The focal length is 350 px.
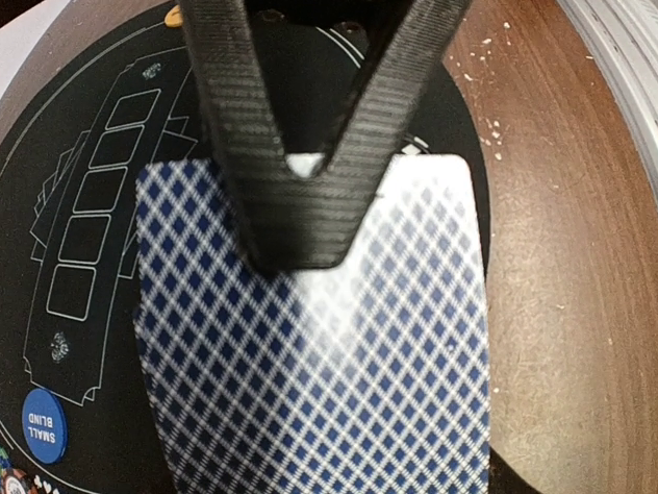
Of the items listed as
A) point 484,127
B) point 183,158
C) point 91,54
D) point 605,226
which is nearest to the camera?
point 605,226

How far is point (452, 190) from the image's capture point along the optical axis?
62 millimetres

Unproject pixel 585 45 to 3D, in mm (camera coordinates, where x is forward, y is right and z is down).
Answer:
(192, 199, -160)

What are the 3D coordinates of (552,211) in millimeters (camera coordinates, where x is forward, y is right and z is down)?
(154, 114, -19)

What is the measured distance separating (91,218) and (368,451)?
22.5 centimetres

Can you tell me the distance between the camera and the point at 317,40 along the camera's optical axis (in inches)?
8.63

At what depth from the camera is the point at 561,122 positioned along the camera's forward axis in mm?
171

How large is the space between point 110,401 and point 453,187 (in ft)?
0.631

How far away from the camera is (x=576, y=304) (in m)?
0.136

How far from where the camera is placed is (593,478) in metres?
0.105

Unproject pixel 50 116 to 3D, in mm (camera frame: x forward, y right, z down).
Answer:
(259, -279, -132)

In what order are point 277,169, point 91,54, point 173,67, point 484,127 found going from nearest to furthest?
point 277,169 → point 484,127 → point 173,67 → point 91,54

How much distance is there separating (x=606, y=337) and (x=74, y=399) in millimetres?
288

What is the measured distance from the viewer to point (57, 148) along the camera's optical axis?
235 millimetres

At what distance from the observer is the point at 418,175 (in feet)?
0.200

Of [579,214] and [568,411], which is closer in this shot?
[568,411]

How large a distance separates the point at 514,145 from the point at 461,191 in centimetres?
14.1

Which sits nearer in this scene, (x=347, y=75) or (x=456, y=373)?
(x=456, y=373)

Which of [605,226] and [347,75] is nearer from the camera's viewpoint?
[605,226]

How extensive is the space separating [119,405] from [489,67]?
0.979 feet

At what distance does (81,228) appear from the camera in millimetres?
196

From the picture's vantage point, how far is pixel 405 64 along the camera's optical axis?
0.167 ft

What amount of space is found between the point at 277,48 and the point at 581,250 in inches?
9.07
